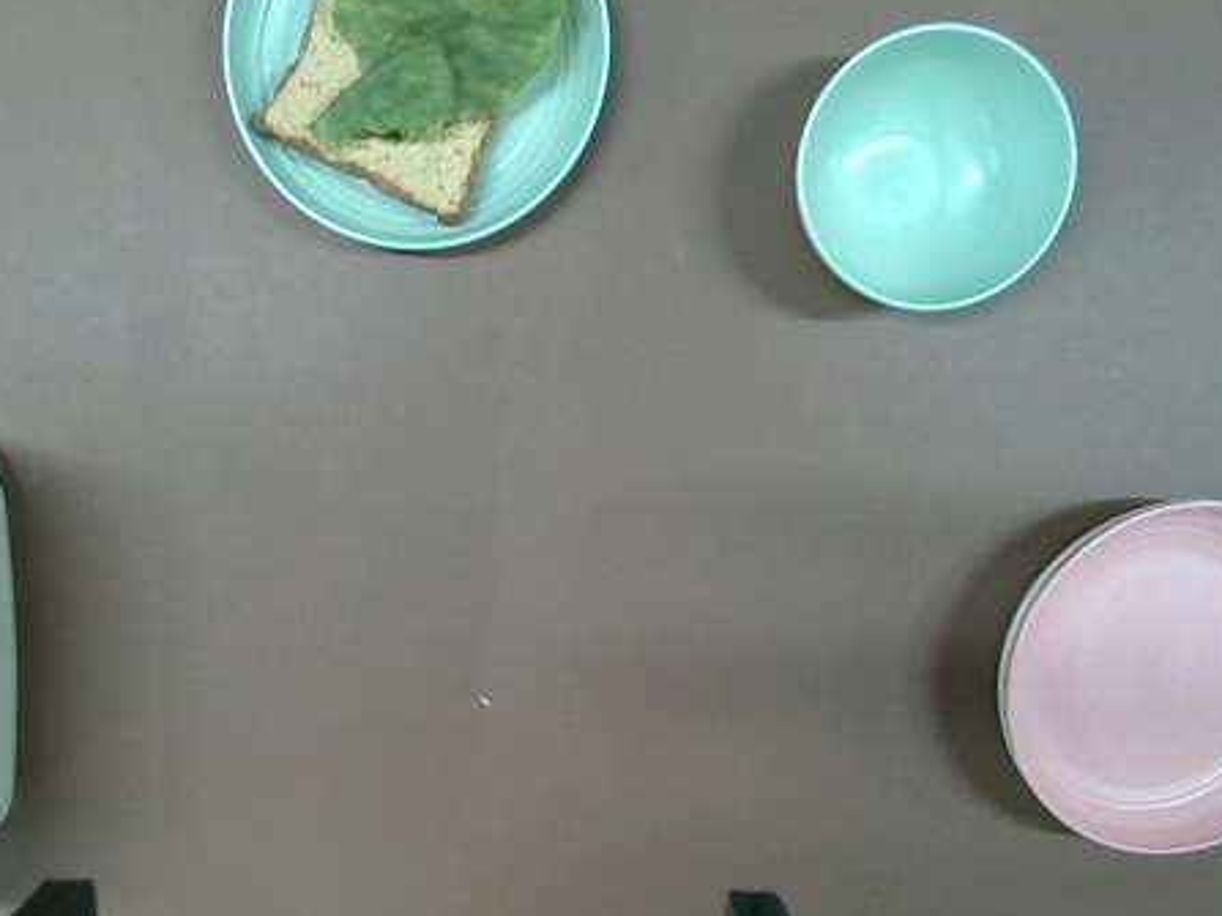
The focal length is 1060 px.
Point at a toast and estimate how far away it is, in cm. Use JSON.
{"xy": [425, 173], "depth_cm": 54.7}
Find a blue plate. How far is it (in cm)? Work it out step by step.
Pixel: (539, 140)
Opposite edges: (225, 65), (608, 65)
Span in pixels = 608 - 225 = 383 px
Real span ≈ 19.8 cm
Distance = focal length · real span / span in pixels = 1060 · 19.8 / 383 = 54.8 cm
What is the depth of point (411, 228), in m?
0.563
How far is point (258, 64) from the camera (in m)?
0.550
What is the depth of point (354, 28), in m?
0.532
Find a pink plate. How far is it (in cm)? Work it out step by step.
Pixel: (1171, 674)
Opposite edges: (1172, 504), (1172, 851)
Span in pixels = 851 - 504 = 347 px
Real span ≈ 19.4 cm
Distance = focal length · real span / span in pixels = 1060 · 19.4 / 347 = 59.3 cm
